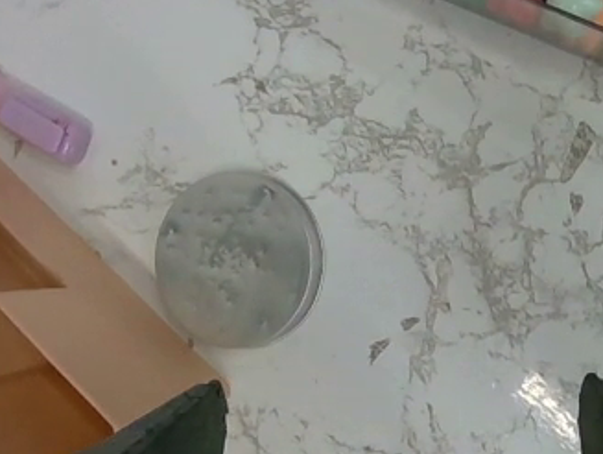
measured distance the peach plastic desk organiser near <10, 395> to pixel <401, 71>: 24 cm.
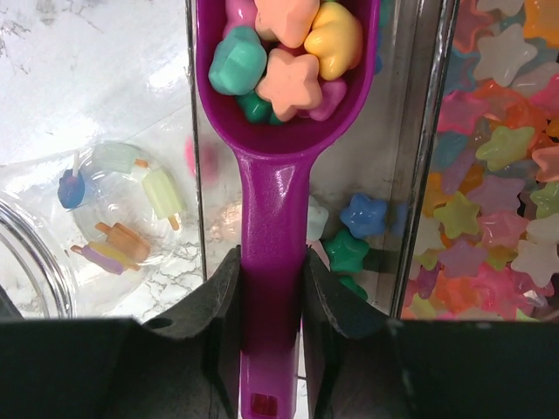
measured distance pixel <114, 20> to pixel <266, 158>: 14 cm.
